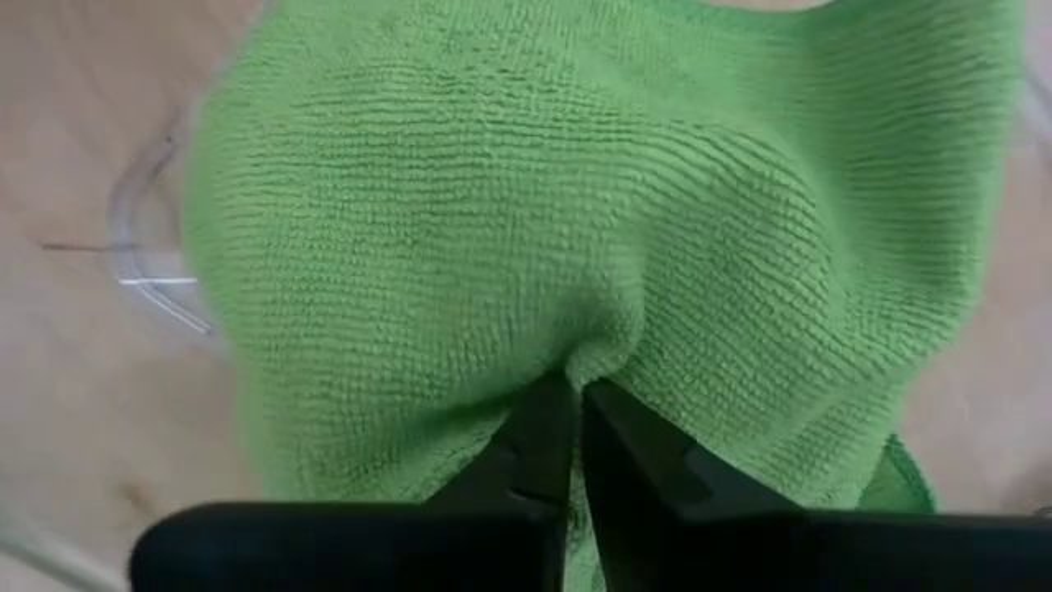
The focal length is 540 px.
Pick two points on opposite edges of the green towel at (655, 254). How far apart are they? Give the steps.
Actual size ≈ 15.1 cm
Opposite edges: (188, 254), (980, 254)
Size in pixels = 980 − 188 = 792 px
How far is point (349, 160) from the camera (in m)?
0.093
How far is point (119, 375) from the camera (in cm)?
14.9
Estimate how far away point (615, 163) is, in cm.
9.0
